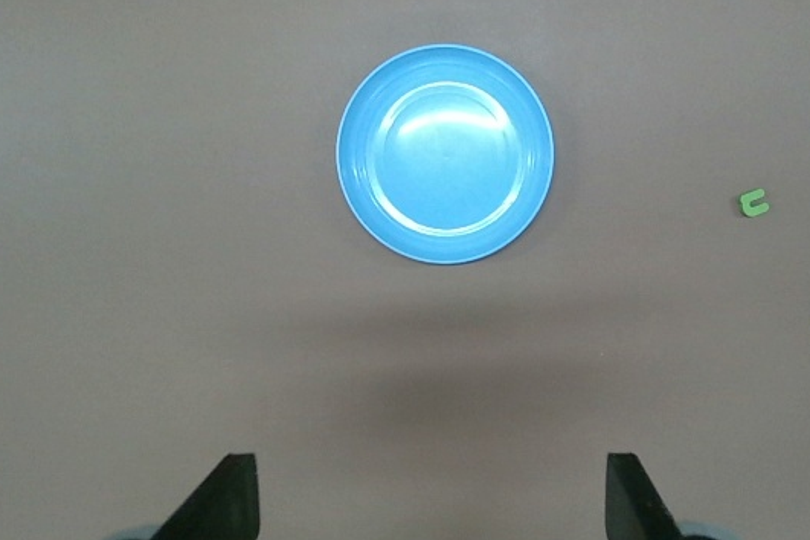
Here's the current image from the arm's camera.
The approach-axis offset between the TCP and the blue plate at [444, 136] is 40.2 centimetres.
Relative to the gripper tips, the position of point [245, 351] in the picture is higher.
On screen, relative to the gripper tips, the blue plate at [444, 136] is higher.
